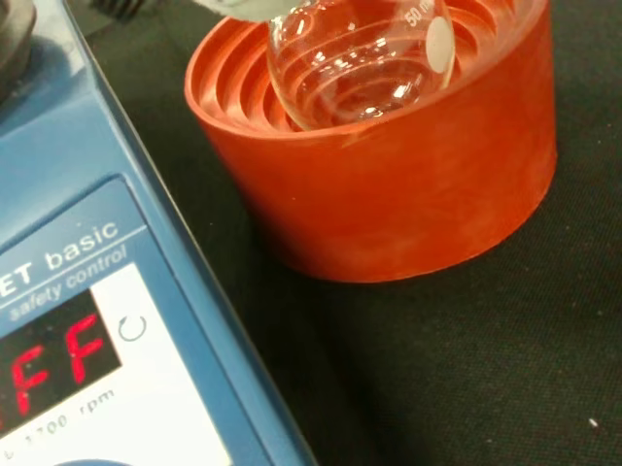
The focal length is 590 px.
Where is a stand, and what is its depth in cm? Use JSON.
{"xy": [389, 165], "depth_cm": 12.5}
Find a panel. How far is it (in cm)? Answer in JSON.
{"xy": [58, 360], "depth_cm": 9.7}
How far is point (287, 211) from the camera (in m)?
0.144
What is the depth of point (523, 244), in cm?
14.8
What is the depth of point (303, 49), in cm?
15.0
